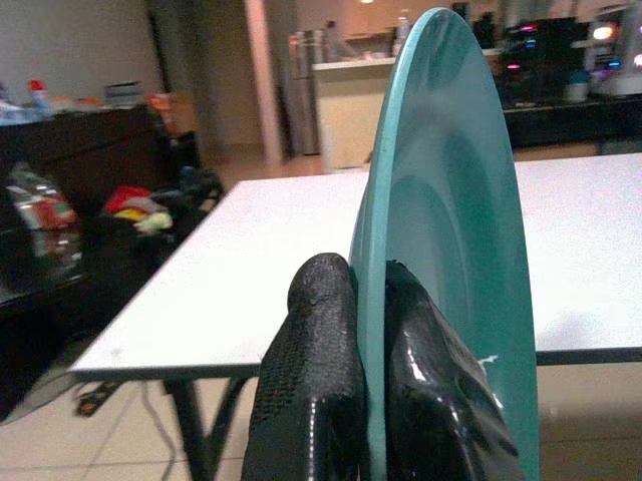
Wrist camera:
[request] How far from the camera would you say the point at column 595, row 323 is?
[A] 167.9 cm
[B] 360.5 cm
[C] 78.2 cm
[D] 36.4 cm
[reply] [D] 36.4 cm
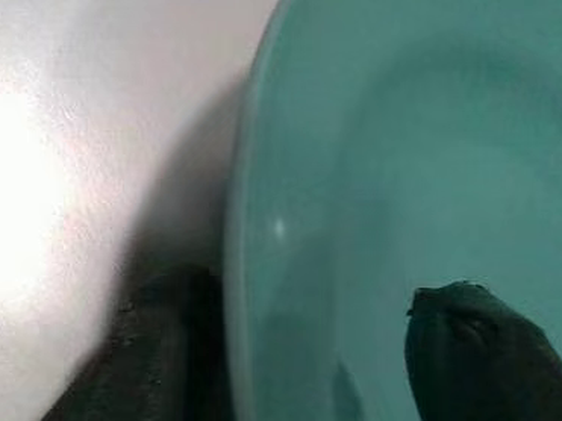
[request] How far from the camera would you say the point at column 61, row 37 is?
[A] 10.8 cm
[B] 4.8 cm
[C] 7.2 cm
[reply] [A] 10.8 cm
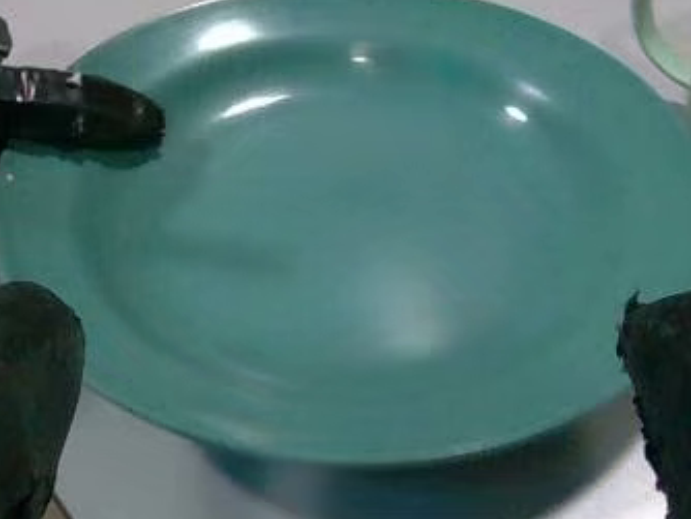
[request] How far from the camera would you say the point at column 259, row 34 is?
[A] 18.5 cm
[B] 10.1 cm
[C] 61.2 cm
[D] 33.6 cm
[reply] [D] 33.6 cm
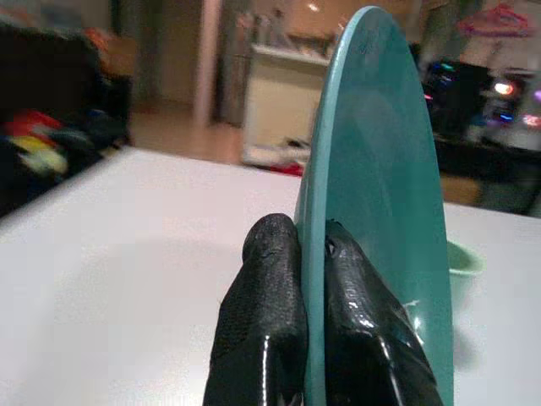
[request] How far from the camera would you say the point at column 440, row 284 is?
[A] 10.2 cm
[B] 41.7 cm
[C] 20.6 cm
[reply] [C] 20.6 cm
